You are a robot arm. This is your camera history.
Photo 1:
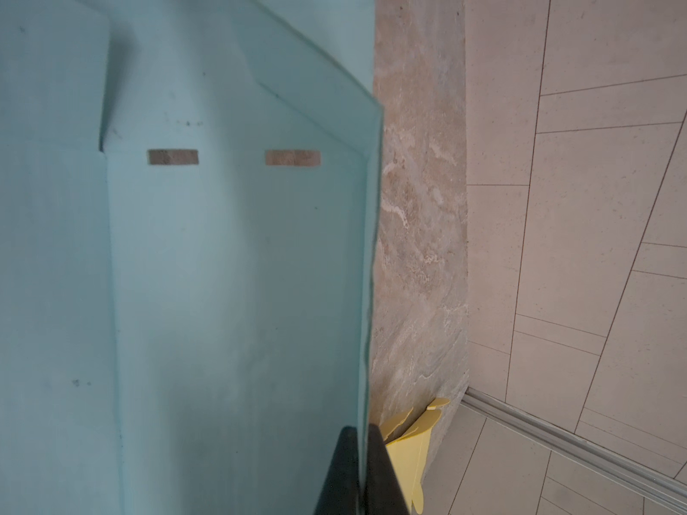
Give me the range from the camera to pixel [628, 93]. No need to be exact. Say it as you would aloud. twenty-nine centimetres
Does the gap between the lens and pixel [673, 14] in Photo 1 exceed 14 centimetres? yes
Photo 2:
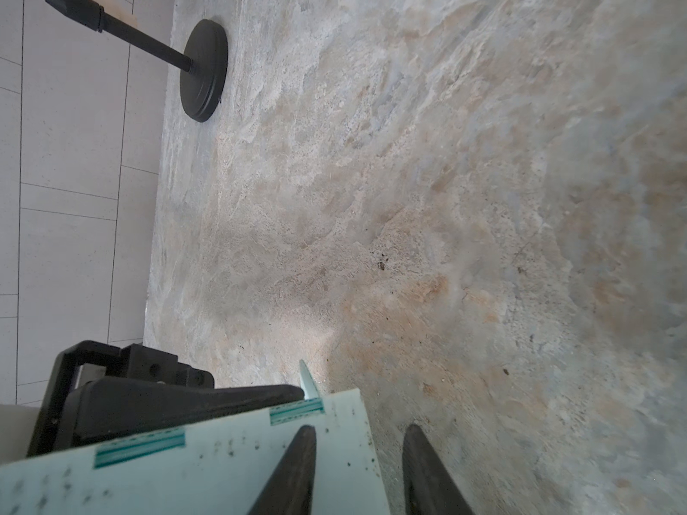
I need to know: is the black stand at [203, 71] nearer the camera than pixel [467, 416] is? no
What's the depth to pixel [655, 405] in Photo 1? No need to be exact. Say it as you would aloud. forty centimetres
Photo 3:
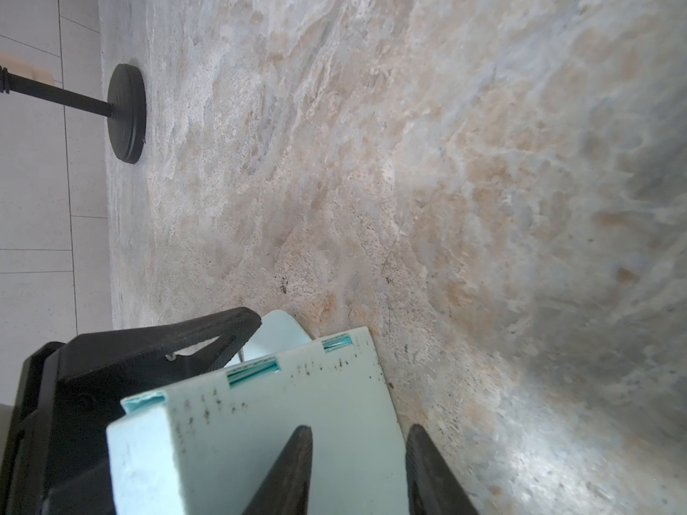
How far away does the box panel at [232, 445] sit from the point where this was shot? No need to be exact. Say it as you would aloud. nine centimetres
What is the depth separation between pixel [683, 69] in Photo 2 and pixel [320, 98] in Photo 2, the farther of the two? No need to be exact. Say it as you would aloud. fifteen centimetres
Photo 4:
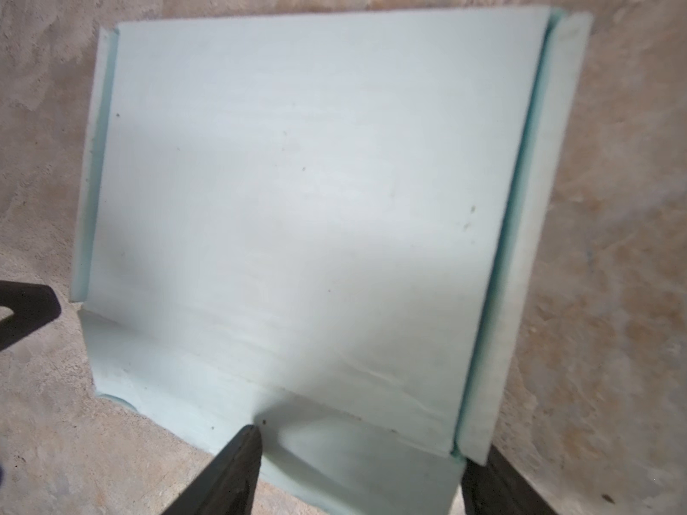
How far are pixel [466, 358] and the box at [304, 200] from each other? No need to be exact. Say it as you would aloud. six centimetres
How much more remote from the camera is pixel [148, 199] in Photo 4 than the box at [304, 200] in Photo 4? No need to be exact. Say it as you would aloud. two centimetres
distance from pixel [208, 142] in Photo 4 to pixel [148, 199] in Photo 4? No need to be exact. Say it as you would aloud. three centimetres
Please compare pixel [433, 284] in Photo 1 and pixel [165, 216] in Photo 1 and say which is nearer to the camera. pixel [165, 216] in Photo 1
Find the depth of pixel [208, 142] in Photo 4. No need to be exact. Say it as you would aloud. ten centimetres
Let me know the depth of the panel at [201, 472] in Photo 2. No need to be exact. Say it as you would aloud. eight centimetres
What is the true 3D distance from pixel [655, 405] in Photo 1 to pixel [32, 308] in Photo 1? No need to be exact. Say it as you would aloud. sixty-eight centimetres
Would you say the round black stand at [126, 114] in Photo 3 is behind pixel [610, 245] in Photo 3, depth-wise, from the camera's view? yes
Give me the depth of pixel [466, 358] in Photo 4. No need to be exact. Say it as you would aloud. seven centimetres
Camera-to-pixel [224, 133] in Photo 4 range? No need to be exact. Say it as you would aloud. ten centimetres
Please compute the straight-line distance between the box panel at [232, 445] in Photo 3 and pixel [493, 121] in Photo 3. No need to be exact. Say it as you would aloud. fourteen centimetres
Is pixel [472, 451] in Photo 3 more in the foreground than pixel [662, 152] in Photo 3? no
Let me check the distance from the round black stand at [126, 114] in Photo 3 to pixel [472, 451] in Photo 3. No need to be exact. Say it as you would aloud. forty-nine centimetres
